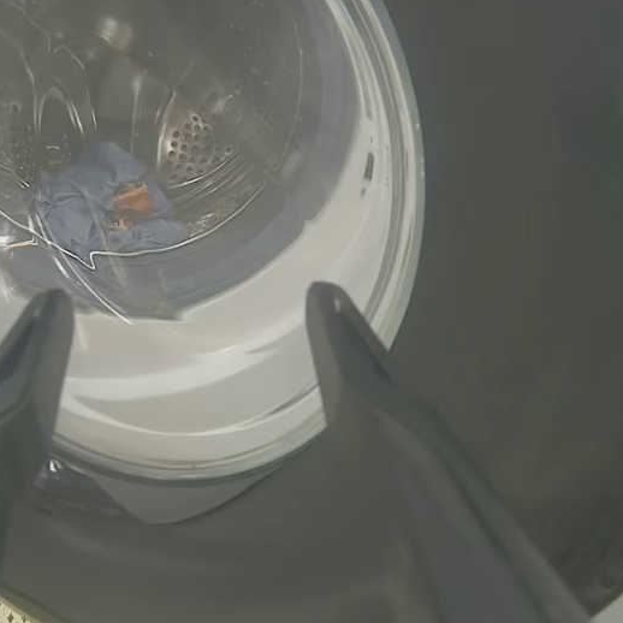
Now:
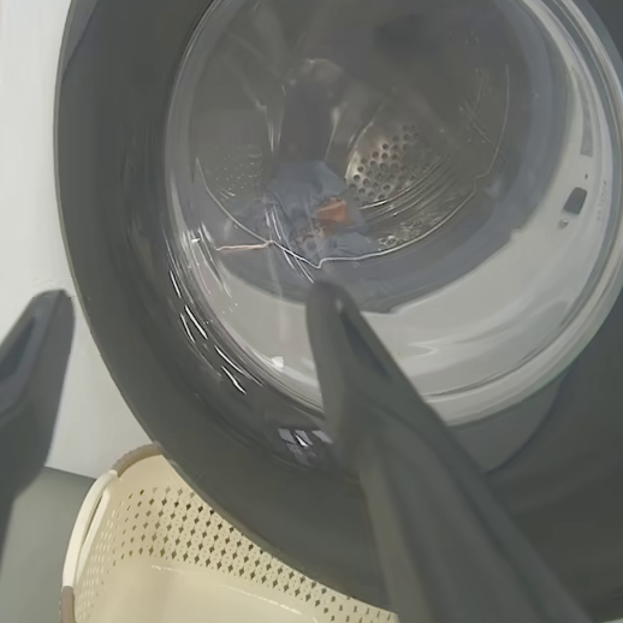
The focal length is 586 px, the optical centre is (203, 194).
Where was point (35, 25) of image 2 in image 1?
out of view
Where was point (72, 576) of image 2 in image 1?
out of view
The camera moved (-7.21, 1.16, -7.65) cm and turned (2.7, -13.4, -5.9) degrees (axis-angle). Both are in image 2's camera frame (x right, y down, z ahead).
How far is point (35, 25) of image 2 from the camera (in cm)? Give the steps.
In image 1: out of view, so can't triangulate
Depth ≈ 41.8 cm
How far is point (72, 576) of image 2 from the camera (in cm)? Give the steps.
In image 1: out of view, so can't triangulate
Depth ≈ 39.4 cm
